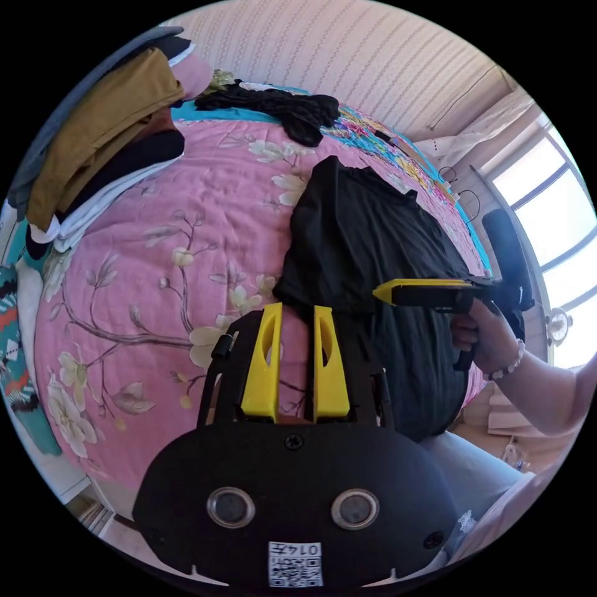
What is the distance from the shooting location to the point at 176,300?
16.7cm

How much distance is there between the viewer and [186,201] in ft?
0.67

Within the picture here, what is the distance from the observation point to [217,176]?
0.24m

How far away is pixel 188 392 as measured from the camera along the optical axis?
0.15 metres

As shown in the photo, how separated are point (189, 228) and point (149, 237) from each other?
0.06m

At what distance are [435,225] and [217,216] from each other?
23.74 inches

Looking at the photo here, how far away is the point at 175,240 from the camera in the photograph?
183 millimetres

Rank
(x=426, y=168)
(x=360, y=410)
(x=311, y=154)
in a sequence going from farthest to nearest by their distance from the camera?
(x=426, y=168), (x=311, y=154), (x=360, y=410)

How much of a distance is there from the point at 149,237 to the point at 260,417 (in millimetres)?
256

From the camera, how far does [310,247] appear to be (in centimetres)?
23.3

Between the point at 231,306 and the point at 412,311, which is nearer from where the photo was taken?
the point at 231,306

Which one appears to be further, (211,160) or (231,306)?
(211,160)

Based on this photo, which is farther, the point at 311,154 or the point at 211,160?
the point at 311,154

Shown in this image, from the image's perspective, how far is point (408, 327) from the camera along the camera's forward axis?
279mm

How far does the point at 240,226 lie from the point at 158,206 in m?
0.14

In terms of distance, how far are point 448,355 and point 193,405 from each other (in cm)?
47.6

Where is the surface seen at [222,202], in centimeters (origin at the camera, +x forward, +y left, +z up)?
(22.5, 11.8, 15.6)

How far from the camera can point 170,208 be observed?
0.19 meters

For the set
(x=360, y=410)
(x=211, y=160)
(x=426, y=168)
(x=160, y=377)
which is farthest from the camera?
(x=426, y=168)

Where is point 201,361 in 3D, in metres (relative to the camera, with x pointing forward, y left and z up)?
(0.162, 0.103, -0.060)

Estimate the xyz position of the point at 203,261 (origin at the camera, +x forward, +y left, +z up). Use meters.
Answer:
(0.191, 0.117, 0.053)

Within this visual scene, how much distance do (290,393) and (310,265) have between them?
165 millimetres

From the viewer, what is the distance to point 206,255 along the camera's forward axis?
0.19m
